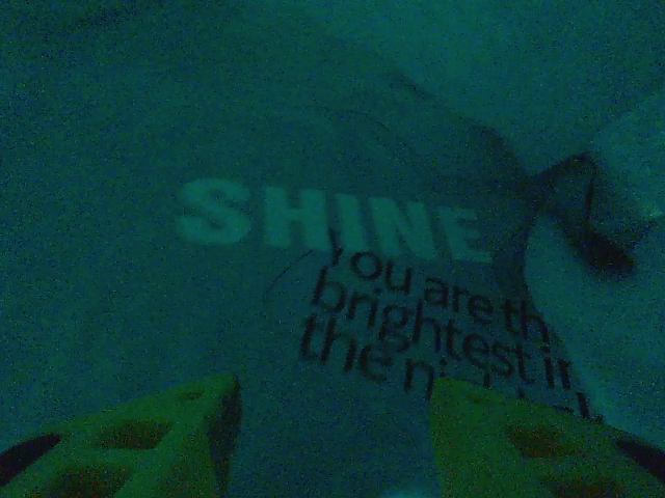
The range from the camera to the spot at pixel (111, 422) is 7 centimeters.
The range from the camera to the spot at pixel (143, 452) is 6 centimeters.
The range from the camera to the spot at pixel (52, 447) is 6 centimeters.
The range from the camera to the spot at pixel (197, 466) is 7 centimeters.
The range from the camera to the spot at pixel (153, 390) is 12 centimeters.
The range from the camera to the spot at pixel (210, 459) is 7 centimeters.
